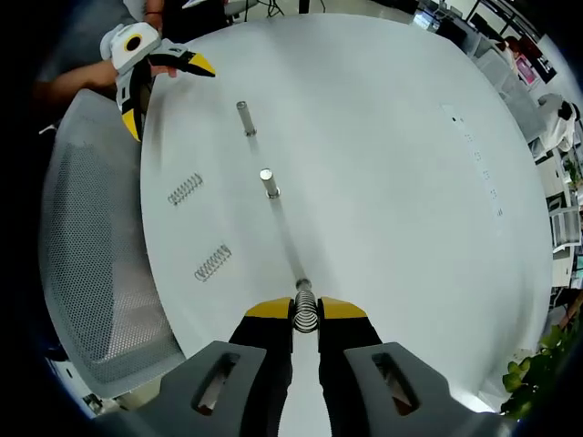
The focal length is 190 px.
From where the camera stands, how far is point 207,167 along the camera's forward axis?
22.7 centimetres

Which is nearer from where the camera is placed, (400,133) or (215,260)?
(215,260)

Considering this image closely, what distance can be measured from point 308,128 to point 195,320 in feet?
0.952

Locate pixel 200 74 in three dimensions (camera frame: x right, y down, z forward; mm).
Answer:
(-130, -188, 180)

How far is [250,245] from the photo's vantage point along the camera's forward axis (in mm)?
210

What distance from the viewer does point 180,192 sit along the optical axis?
0.220m

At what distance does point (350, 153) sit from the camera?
237 mm

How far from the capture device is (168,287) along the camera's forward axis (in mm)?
195

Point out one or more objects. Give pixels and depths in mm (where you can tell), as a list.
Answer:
- small spring (306, 312): 106 mm
- mesh chair (90, 265)

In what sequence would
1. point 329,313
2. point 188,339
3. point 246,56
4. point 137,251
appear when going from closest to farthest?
point 329,313, point 188,339, point 137,251, point 246,56

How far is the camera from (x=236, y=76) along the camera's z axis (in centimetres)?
26.4

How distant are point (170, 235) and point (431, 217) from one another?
1.147ft

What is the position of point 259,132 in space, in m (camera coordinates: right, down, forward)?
(-0.053, -0.111, 0.239)

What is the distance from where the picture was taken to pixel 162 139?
0.237m

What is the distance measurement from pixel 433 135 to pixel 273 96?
27.4 cm

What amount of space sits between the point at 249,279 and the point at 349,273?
11.3 centimetres

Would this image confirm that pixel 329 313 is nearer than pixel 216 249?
Yes

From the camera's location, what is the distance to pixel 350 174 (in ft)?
0.756
